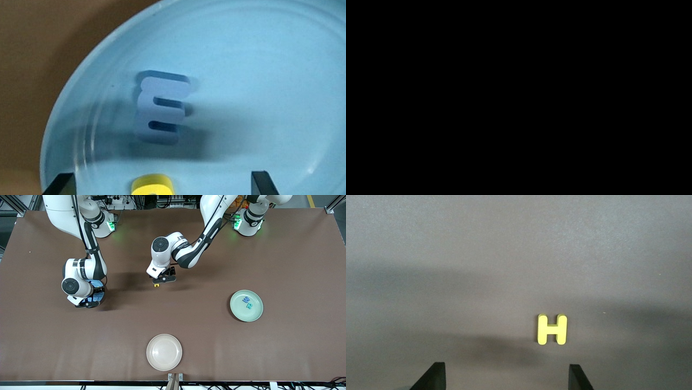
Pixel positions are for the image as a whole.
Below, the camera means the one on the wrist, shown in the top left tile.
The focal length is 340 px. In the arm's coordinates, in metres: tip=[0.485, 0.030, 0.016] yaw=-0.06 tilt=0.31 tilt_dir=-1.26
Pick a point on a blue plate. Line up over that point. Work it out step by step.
Blue plate: at (323, 74)
Going straight down, the gripper lands at: (161, 154)
Gap right in the image ≈ 0.087 m
Gap up in the image ≈ 0.041 m
Image right, in the arm's axes = (cos(yaw), sin(yaw)) = (cos(-0.06), sin(-0.06)) = (0.998, -0.060)
Image up, in the arm's axes = (-sin(yaw), cos(yaw)) = (0.060, 0.998)
Move = gap right × image right + gap up × image up = 0.087 × (0.998, -0.060) + 0.041 × (0.060, 0.998) = (0.089, 0.036) m
Goal = tip + move = (0.485, 0.030) + (0.089, 0.036) = (0.574, 0.066) m
Distance to move = √(0.089² + 0.036²) = 0.096 m
Lined up before moving (within 0.02 m)? 0.096 ≥ 0.02, so no
